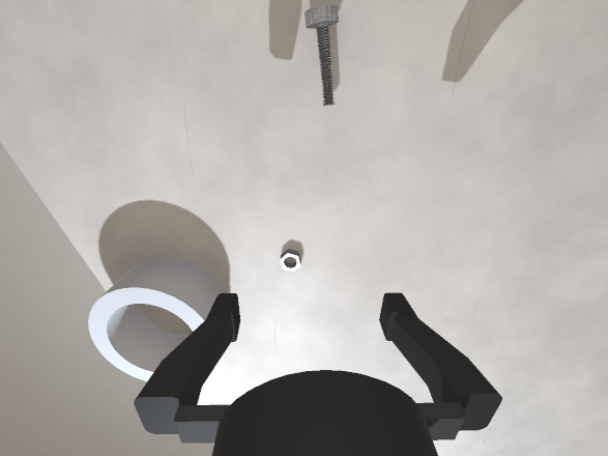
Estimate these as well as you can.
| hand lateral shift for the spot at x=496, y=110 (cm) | right by 12.6 |
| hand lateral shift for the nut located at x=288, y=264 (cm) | left by 1.3 |
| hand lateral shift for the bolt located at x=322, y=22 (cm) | right by 0.8 |
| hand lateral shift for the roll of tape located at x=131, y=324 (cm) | left by 16.0 |
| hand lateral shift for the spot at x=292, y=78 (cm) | left by 0.9 |
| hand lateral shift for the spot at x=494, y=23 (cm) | right by 11.1 |
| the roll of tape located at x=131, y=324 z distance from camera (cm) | 28.8 |
